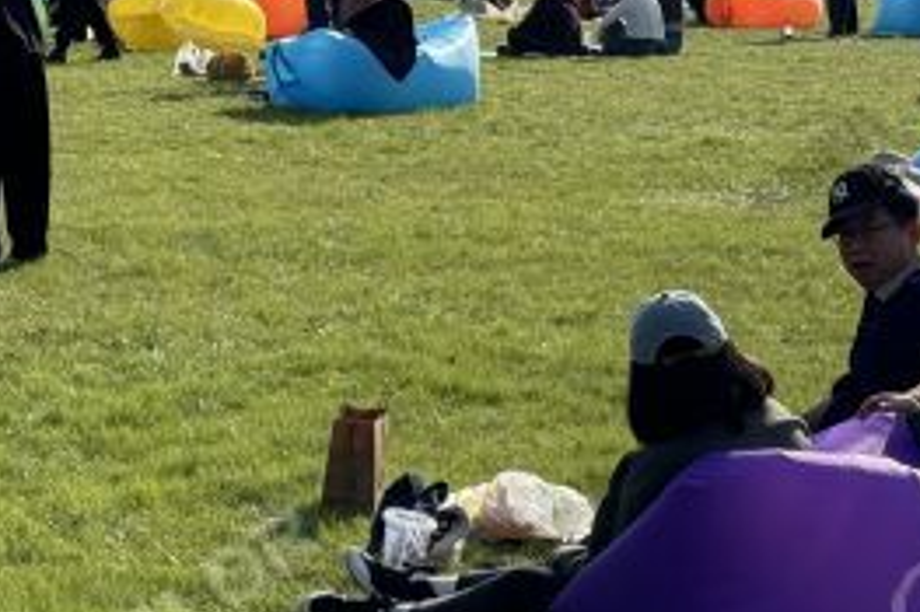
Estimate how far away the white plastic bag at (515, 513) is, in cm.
729.7
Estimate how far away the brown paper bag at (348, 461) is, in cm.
754.7
